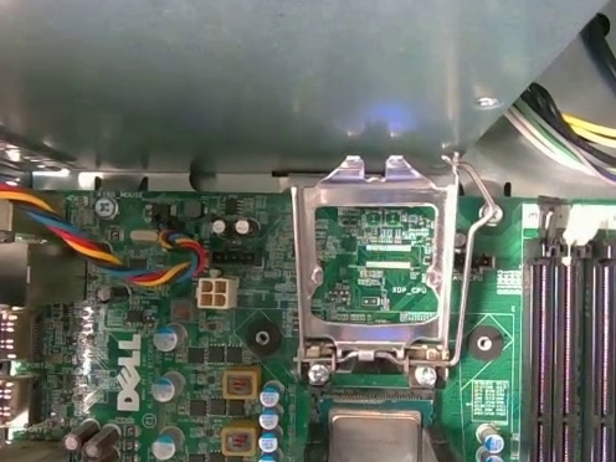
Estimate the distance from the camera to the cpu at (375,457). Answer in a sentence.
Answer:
From the lens, the cpu at (375,457) is about 154 mm away.
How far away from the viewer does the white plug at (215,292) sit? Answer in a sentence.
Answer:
Seen from the camera, the white plug at (215,292) lies at a depth of 158 mm.
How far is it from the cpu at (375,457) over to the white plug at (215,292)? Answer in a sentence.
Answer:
distance from the cpu at (375,457) to the white plug at (215,292) is roughly 74 mm
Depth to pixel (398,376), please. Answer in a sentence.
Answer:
The depth at pixel (398,376) is 160 mm.
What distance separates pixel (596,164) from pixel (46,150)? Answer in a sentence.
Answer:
The distance from pixel (596,164) to pixel (46,150) is 174 mm.
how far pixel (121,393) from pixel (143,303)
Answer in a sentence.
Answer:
Pixel (121,393) and pixel (143,303) sit about 32 mm from each other.
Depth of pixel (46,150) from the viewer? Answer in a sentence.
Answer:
The camera sees pixel (46,150) at a depth of 157 mm.
